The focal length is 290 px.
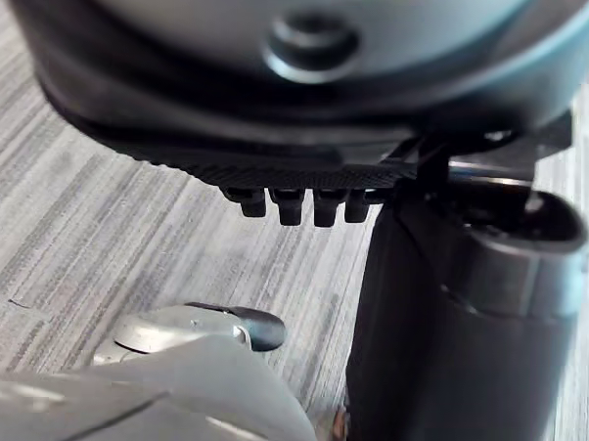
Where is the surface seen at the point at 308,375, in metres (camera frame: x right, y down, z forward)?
(0.027, 0.298, 0.537)

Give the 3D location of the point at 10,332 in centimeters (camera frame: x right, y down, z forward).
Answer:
(-48.4, 19.2, 50.6)

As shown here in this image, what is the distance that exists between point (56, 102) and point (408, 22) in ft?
0.193

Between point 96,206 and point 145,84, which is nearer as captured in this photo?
point 145,84

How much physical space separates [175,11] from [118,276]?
0.614 m

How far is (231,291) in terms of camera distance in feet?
1.871

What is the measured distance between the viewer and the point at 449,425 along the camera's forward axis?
0.157 ft

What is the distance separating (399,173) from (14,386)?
0.437 feet

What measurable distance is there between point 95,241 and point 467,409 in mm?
664

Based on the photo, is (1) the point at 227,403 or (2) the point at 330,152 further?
(1) the point at 227,403

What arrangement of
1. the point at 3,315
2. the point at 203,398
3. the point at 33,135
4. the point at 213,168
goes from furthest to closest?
the point at 33,135
the point at 3,315
the point at 203,398
the point at 213,168

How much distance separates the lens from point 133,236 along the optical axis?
584 millimetres

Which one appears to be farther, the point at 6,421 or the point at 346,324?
the point at 346,324

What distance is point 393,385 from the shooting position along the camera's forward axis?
5.4 cm

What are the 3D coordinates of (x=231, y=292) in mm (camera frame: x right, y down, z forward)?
(-123, 143, 570)

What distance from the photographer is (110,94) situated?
0.162 ft

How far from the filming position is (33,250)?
0.554m

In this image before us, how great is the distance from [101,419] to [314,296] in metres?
0.527

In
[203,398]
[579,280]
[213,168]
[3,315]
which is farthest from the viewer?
[3,315]

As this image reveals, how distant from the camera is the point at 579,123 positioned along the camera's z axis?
877 millimetres

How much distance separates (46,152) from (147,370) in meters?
0.677

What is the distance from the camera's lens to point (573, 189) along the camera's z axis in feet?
2.577

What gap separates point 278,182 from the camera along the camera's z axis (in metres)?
0.080
